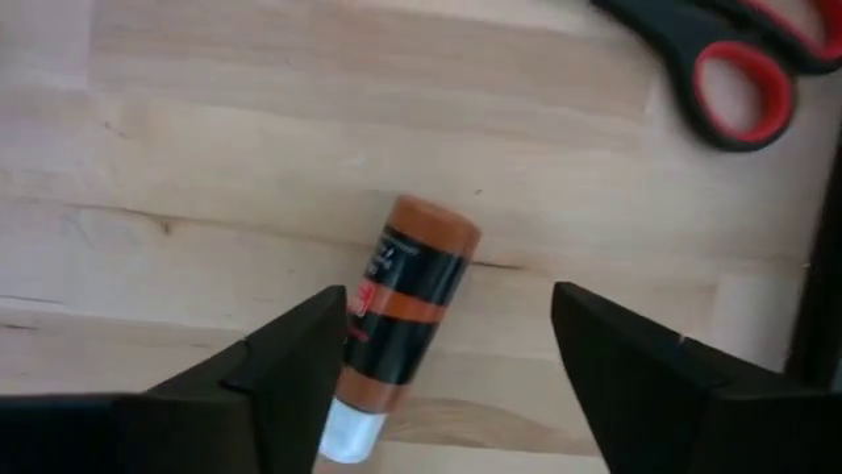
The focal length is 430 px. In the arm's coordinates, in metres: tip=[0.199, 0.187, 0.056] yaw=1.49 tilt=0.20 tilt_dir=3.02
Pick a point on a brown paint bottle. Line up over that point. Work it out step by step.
Brown paint bottle: pixel (419, 262)
Where the gripper would land: (449, 266)
Offset right in the picture: about -0.011 m
Offset up in the picture: about 0.001 m
Picture right, in the arm's axes = (cos(yaw), sin(yaw)) = (cos(1.49), sin(1.49)) = (0.081, 0.997)
Picture up, in the arm's axes = (-sin(yaw), cos(yaw)) = (-0.997, 0.081)
Move = offset right * picture right + offset up * picture up = -0.011 * (0.081, 0.997) + 0.001 * (-0.997, 0.081) = (-0.002, -0.011) m
Target = tip + move = (0.199, 0.187) + (-0.002, -0.011) = (0.197, 0.176) m
Length of the move = sqrt((-0.002)^2 + (-0.011)^2) = 0.011 m
Already lined up (within 0.02 m)? 0.011 < 0.02, so yes
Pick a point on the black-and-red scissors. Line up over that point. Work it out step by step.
Black-and-red scissors: pixel (755, 41)
Where the gripper would land: (449, 266)
Offset right in the picture: about 0.117 m
Offset up in the picture: about 0.082 m
Picture right, in the arm's axes = (cos(yaw), sin(yaw)) = (cos(1.49), sin(1.49)) = (0.081, 0.997)
Picture up, in the arm's axes = (-sin(yaw), cos(yaw)) = (-0.997, 0.081)
Move = offset right * picture right + offset up * picture up = 0.117 * (0.081, 0.997) + 0.082 * (-0.997, 0.081) = (-0.072, 0.123) m
Target = tip + move = (0.199, 0.187) + (-0.072, 0.123) = (0.127, 0.310) m
Length of the move = sqrt((-0.072)^2 + 0.123^2) = 0.143 m
Already lined up (within 0.02 m)? 0.143 >= 0.02, so no
